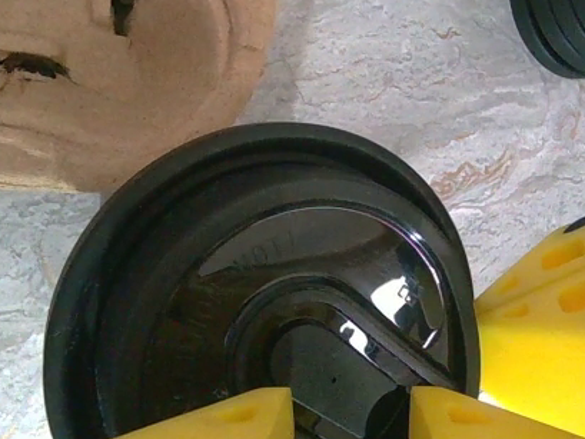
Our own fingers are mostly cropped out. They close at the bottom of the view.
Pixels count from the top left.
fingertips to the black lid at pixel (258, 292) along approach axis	1.1 cm
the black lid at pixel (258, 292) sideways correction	1.6 cm to the left
